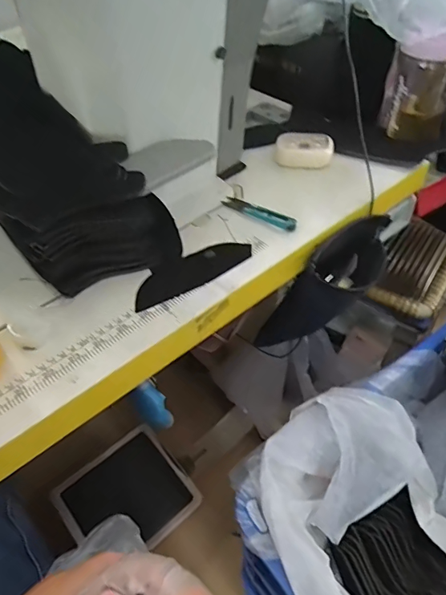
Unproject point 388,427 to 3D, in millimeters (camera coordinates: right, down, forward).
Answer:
(190, 149, 515)

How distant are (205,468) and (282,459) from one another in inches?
24.13

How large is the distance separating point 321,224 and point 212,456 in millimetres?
737

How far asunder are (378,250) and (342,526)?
1.046 ft

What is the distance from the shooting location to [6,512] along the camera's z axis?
1.480 feet

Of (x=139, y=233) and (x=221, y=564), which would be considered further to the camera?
(x=221, y=564)

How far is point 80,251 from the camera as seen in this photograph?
0.41 metres

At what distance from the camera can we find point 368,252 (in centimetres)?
55.9

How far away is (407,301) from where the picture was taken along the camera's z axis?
81.5 centimetres

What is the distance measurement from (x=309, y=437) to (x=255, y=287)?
0.19 meters

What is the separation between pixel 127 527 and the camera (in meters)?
0.40

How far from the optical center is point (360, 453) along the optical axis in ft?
1.65

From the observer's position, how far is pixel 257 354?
95.6 cm

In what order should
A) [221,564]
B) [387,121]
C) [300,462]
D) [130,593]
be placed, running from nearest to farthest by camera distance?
[130,593]
[300,462]
[387,121]
[221,564]

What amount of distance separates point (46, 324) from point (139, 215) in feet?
0.45

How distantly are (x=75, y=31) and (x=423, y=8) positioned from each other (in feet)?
1.49

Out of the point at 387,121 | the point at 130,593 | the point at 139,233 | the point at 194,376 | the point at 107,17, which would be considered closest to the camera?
the point at 130,593

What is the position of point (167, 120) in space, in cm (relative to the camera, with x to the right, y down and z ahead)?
(-6.0, -19.1, 48.4)

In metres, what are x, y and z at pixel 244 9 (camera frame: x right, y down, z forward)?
(0.021, -0.279, 0.436)

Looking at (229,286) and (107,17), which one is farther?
(229,286)

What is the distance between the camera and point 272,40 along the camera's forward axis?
2.323 ft

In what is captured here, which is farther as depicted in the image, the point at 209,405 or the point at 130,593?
the point at 209,405

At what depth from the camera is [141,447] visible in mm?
1044
